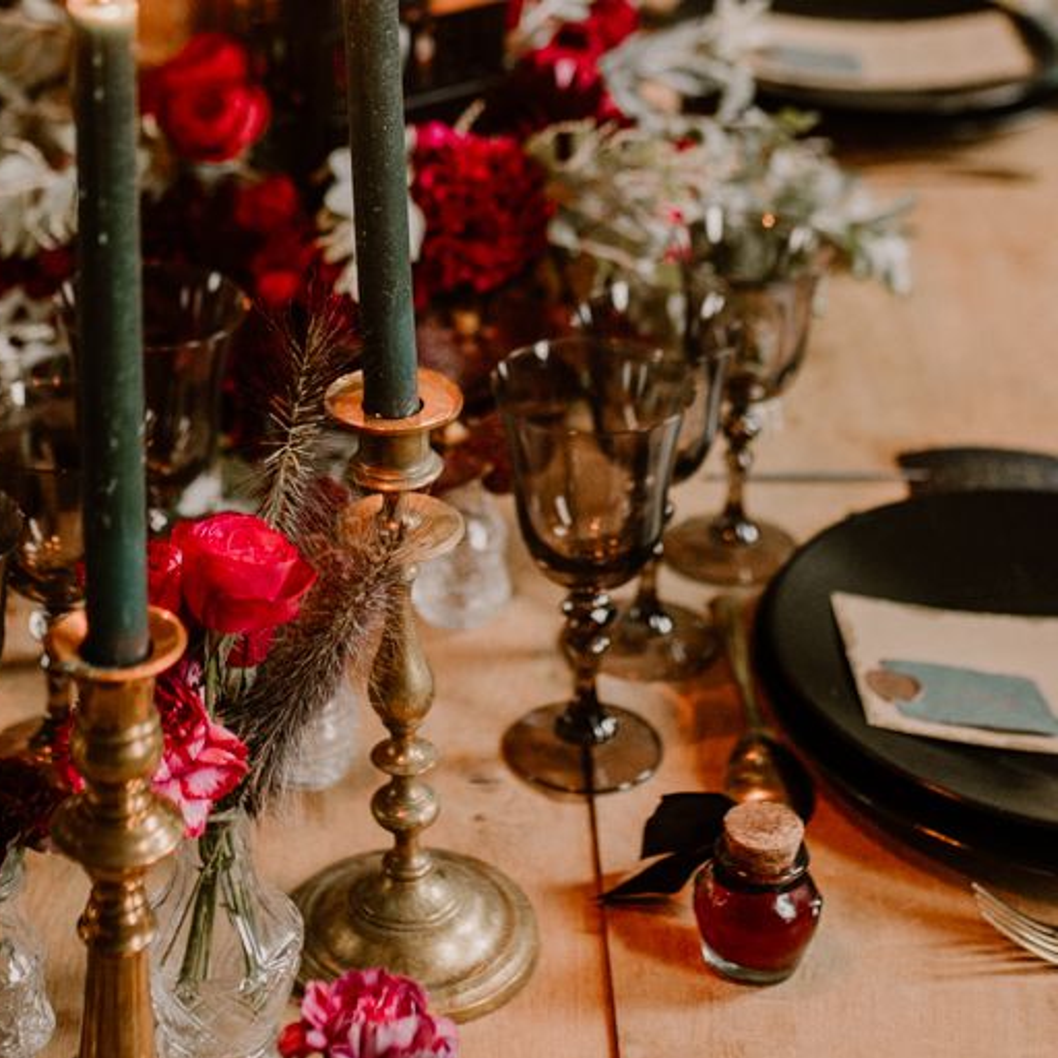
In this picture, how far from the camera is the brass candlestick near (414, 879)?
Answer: 107.3 centimeters
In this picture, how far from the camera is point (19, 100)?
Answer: 153.7 centimeters
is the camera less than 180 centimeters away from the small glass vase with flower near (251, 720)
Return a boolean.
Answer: true
